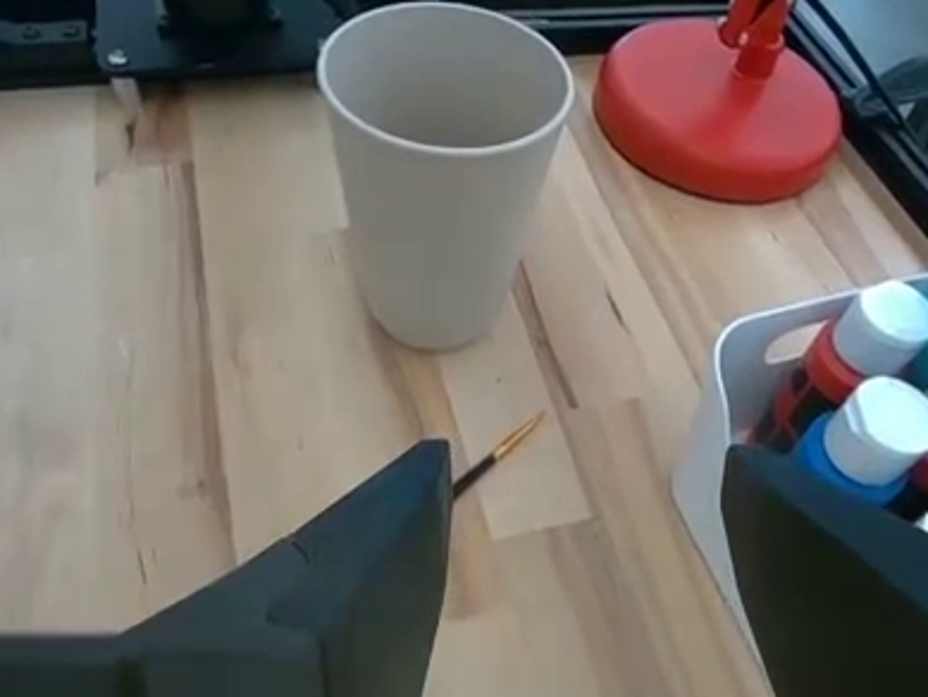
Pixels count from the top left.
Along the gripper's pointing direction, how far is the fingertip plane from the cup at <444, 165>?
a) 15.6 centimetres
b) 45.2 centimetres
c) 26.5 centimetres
a)
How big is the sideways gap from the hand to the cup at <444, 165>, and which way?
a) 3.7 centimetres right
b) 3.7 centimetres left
b)
